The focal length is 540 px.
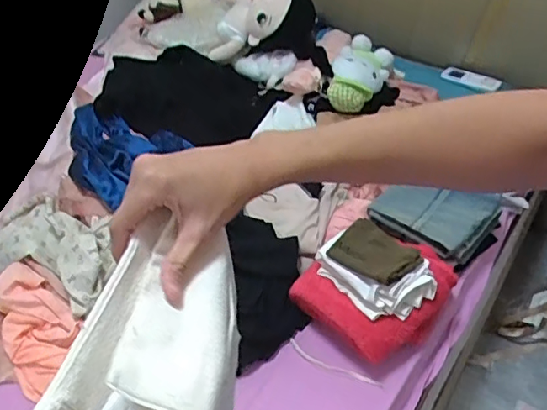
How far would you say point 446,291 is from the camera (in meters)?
1.014

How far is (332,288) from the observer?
1009mm

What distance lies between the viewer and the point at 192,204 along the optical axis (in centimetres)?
38.5

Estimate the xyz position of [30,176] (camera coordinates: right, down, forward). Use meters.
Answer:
(-0.601, -0.072, 1.330)

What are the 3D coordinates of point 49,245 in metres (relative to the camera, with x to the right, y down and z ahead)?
(-0.489, 0.089, 1.173)

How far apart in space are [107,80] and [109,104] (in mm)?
223

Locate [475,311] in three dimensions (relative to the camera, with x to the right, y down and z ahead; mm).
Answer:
(447, 235, 1187)

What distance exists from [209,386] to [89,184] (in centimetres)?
88.6

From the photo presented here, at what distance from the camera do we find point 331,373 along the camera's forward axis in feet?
3.366

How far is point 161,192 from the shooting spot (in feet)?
1.235

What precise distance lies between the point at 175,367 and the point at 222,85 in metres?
1.233

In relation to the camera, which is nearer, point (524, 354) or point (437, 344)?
point (437, 344)

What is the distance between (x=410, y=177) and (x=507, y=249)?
90.5 cm

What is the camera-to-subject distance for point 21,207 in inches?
49.76

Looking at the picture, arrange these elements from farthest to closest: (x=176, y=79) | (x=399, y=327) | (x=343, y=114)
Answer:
(x=176, y=79)
(x=343, y=114)
(x=399, y=327)

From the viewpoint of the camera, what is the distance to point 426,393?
1.066 m

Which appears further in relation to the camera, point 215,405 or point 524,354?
point 524,354

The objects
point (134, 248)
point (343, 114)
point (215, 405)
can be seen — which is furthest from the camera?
point (343, 114)

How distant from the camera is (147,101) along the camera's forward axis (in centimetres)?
153.9

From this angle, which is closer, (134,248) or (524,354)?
(134,248)

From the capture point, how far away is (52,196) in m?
1.200

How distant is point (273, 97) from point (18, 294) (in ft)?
2.608

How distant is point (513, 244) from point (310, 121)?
557 mm
